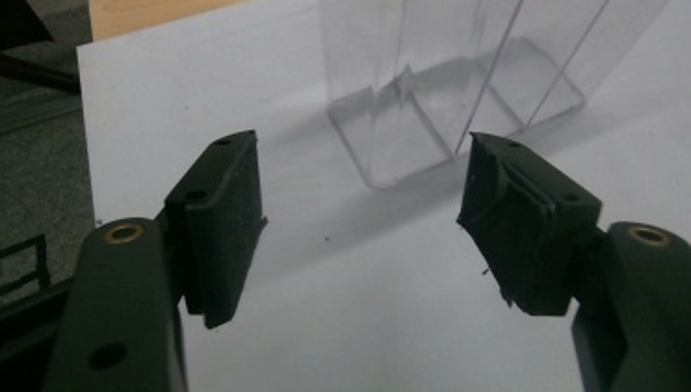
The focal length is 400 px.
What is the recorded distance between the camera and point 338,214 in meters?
0.183

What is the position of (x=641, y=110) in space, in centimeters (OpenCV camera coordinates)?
(15.1, -4.4, 20.8)

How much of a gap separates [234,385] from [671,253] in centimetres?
13.8

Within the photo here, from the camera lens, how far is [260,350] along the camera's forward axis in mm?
153

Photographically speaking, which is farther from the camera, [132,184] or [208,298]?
[132,184]

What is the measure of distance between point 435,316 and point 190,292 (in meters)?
0.106

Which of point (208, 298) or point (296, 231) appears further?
point (296, 231)

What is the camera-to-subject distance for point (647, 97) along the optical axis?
21.2 centimetres

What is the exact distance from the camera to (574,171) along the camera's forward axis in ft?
0.632

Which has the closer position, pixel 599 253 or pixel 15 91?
pixel 599 253

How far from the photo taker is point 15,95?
1063mm

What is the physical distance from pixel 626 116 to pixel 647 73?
0.033m

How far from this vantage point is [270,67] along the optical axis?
22.8 cm

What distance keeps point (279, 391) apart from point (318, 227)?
0.068 meters

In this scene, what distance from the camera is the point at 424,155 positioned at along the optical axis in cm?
18.5

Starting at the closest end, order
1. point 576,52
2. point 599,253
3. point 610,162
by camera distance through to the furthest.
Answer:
1. point 599,253
2. point 576,52
3. point 610,162

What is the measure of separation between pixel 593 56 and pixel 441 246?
0.357 ft

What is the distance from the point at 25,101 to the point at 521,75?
1307 mm

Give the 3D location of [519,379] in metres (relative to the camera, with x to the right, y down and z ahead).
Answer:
(0.064, 0.068, 0.149)

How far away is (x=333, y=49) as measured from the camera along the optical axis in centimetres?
16.9

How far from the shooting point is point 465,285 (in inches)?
6.54

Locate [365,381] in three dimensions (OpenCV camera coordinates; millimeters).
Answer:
(7, 69, 148)

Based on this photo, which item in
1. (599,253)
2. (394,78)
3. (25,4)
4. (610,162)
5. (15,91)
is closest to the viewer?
(599,253)
